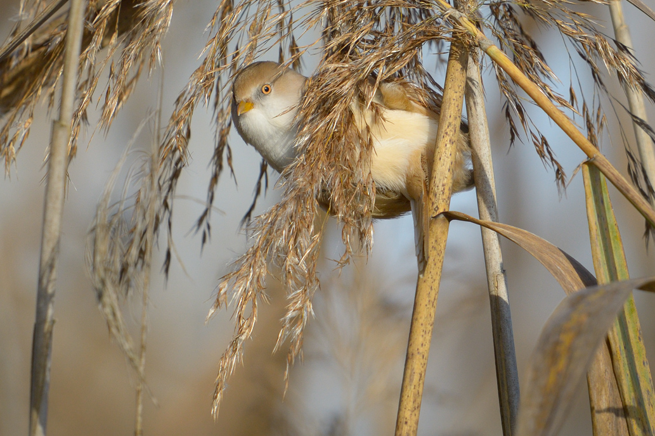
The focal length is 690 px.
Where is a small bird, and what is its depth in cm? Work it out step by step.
Position in the image: (388, 133)
Opposite edges: (232, 89), (471, 186)
Apparent span = sqrt((471 - 232)^2 + (186 - 89)^2) = 258 px
Real span: about 9.0 cm
Distance = focal length * real span / apparent span = 690 * 9.0 / 258 = 24.1 cm
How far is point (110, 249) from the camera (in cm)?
20.7
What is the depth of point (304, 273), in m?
0.193
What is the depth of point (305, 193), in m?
0.192
